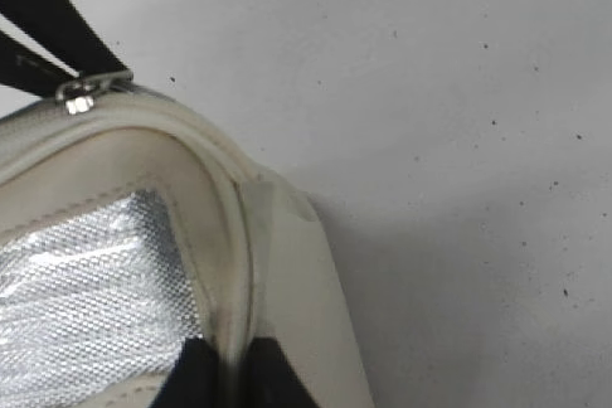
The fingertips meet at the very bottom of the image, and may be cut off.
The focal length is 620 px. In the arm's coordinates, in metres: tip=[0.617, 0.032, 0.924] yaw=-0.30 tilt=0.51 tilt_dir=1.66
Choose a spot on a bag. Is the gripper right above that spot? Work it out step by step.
Bag: at (28, 275)
Spot straight below the gripper: (294, 335)
Gap right in the image ≈ -0.057 m
Gap up in the image ≈ 0.023 m
Image right, in the arm's axes = (cos(yaw), sin(yaw)) = (cos(-0.30), sin(-0.30)) = (0.955, -0.296)
Image up, in the arm's axes = (-sin(yaw), cos(yaw)) = (0.296, 0.955)
Move = gap right · image right + gap up · image up = -0.057 · (0.955, -0.296) + 0.023 · (0.296, 0.955) = (-0.048, 0.039) m
New position = tip + move = (0.617, 0.032) + (-0.048, 0.039) = (0.569, 0.071) m
Length of the move = √((-0.048)² + 0.039²) = 0.062 m
Lined up (within 0.02 m)? 0.062 ≥ 0.02, so no
